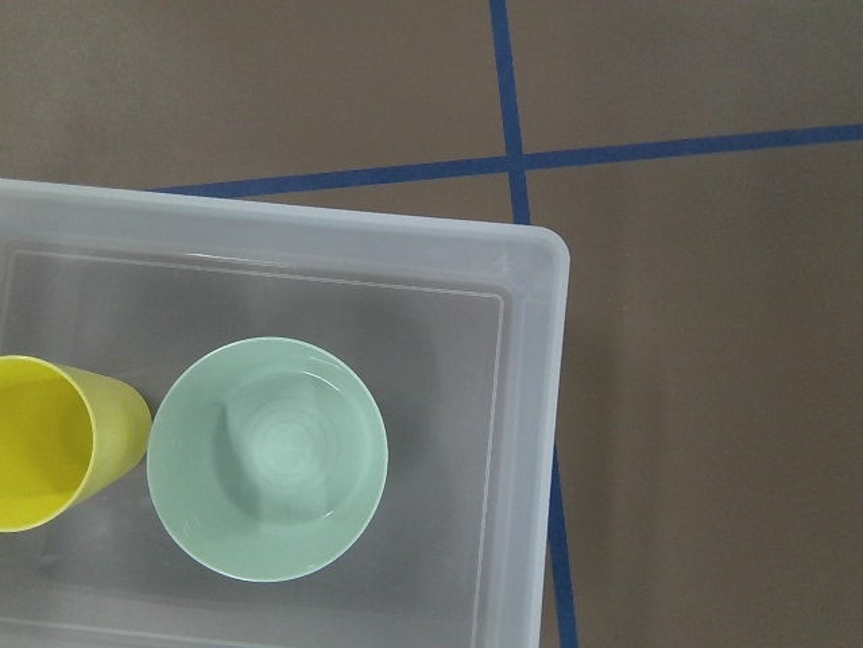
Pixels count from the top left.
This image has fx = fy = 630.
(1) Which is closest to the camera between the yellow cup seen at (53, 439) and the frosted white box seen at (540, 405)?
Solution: Closer: the frosted white box
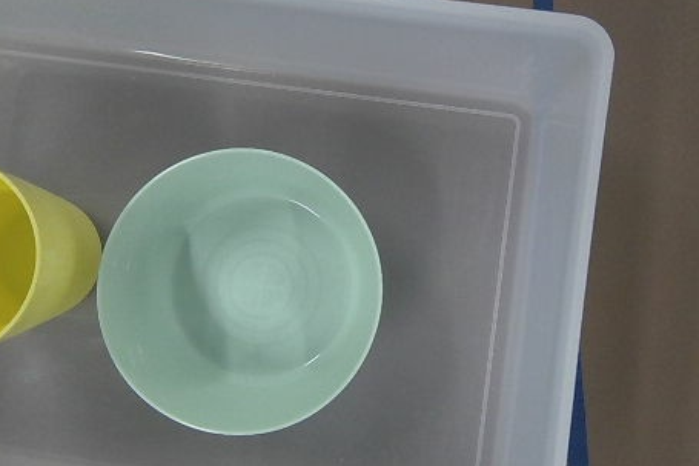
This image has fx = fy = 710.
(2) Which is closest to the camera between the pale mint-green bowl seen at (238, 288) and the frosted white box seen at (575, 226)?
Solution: Closer: the frosted white box
